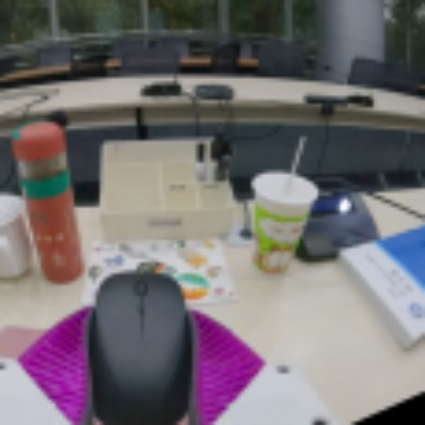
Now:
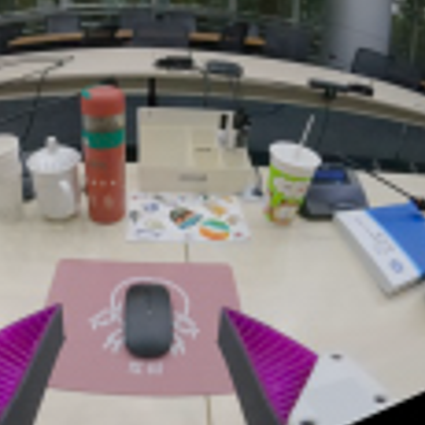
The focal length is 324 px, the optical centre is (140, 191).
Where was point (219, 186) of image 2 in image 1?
[197, 230]
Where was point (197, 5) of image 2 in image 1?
[192, 30]
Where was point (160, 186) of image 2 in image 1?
[128, 234]
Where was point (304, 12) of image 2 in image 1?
[298, 28]
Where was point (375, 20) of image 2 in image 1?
[368, 27]
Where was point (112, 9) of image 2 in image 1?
[105, 38]
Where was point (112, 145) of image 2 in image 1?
[55, 194]
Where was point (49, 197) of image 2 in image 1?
out of view
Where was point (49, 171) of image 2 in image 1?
out of view
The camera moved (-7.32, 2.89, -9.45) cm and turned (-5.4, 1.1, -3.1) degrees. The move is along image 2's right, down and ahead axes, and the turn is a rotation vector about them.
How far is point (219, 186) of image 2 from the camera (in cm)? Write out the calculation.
Match in image 1: (197, 230)
Lens distortion: small
Corrected for the turn = (197, 230) rotated by (5.4, -1.1, 3.1) degrees = (189, 202)
Shift in x = 189 − 219 = -30 px
Pixels from centre = 189 − 140 = 49 px
Depth = (focal length × move right − pixels from centre × move ahead) / shift = (324 × (-7.32) − 49 × (-9.45)) / (-30) = (-2371.68 − (-463.05)) / (-30) = -1908.63 / (-30) = 63.6 cm
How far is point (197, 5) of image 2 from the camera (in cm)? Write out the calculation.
Match in image 1: (192, 30)
Lens distortion: too large to triangulate
Estimated depth ≈ 462.6 cm
